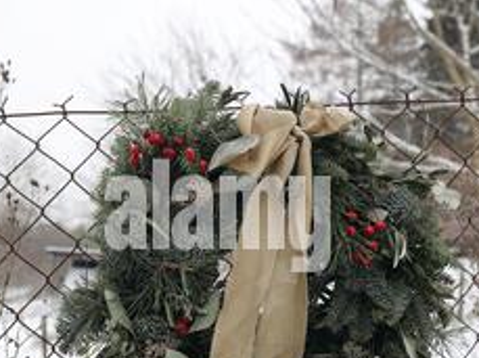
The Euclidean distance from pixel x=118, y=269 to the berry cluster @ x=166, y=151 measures 14.4 cm.
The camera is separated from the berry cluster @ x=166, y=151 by 117.8 cm.
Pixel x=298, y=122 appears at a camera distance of 123.9 cm.
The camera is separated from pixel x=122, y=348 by 115.3 cm.
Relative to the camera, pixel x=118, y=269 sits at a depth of 117.8 cm.
